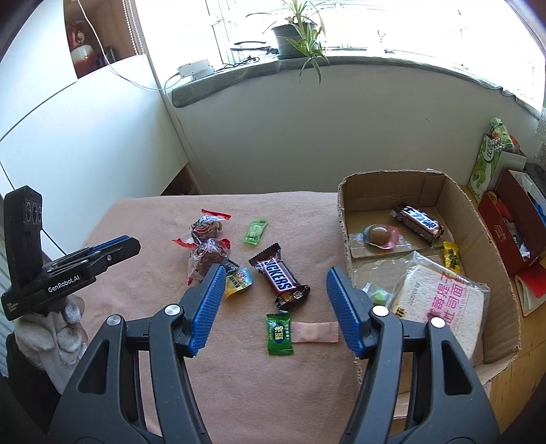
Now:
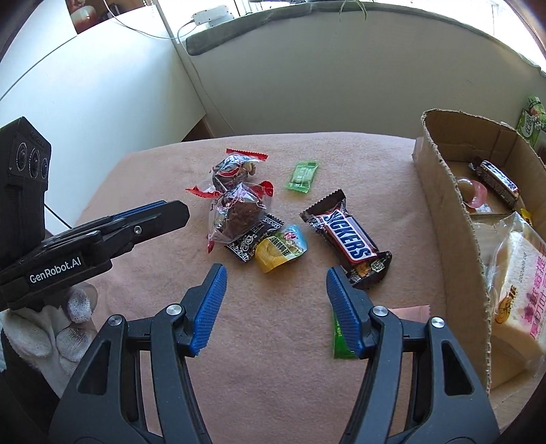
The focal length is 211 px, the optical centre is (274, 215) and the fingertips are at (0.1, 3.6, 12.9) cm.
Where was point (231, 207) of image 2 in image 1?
[203, 255]
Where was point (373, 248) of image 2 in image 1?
[294, 282]
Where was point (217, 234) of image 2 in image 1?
[194, 273]
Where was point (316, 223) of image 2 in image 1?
[258, 267]
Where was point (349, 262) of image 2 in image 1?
[276, 292]
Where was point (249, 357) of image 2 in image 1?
[214, 353]
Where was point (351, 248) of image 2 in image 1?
[279, 283]
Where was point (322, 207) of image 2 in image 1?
[265, 255]
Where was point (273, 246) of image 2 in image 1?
[229, 281]
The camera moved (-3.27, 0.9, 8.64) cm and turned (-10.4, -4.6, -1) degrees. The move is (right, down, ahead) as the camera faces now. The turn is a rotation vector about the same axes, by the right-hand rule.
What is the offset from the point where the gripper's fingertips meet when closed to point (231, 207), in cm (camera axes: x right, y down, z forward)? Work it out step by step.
Match in image 1: (203, 255)
Lens distortion: small
With the camera's turn undone = (203, 255) rotated by (10.4, 4.6, 1) degrees = (222, 215)
Parallax in x = 222 − 231 = -9 px, too small to triangulate
Estimated depth ≈ 17.2 cm
Right of the camera = (x − centre x) × depth / focal length = (231 − 274) × 17.2 / 211 = -3.5 cm
Down from the camera = (y − centre y) × depth / focal length = (207 − 215) × 17.2 / 211 = -0.7 cm
From the fingertips = (right, down, depth) − fingertips = (-3.5, -0.7, 17.2) − (0.1, 3.6, 12.9) = (-3.6, -4.3, 4.3) cm
Is that point where the fingertips would close? no
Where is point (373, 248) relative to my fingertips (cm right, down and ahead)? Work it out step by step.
Match in image 1: (294, 282)
Lens distortion: too large to triangulate
Estimated depth ≈ 13.7 cm
Right of the camera ≈ 7.1 cm
Down from the camera ≈ 2.3 cm
From the fingertips = (right, down, depth) − fingertips = (7.1, 2.3, 13.7) − (0.1, 3.6, 12.9) = (7.0, -1.3, 0.8) cm
Is that point where the fingertips would close? no
